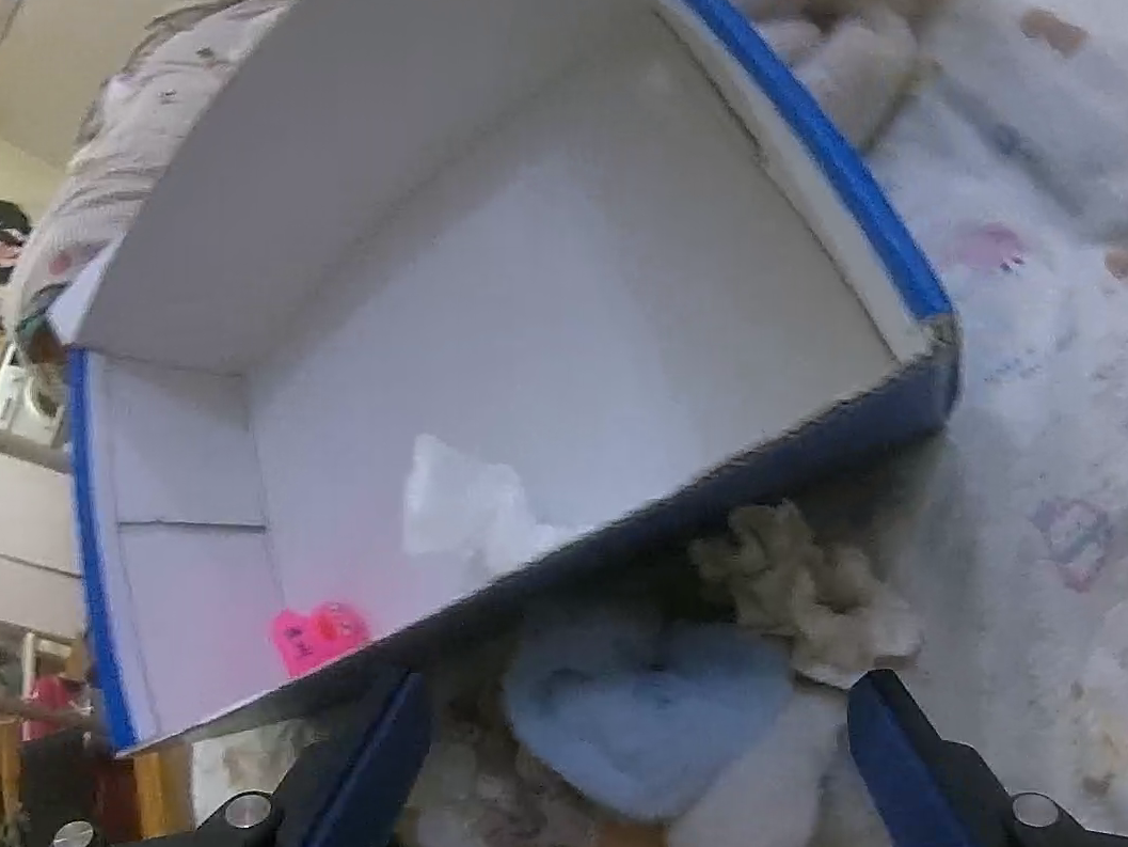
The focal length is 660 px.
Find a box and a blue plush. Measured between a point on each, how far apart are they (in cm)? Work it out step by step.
Box: at (518, 202), depth ≈ 25.8 cm
Blue plush: at (636, 708), depth ≈ 14.5 cm
Difference in the image plane ≈ 18.4 cm
Depth difference = 25.8 - 14.5 = 11.3 cm
Straight-line distance = √(difference in the image plane² + depth difference²) = √(18.4² + 11.3²) = 21.6 cm
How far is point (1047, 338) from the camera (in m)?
0.164
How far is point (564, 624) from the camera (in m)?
0.159
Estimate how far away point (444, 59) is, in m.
0.219
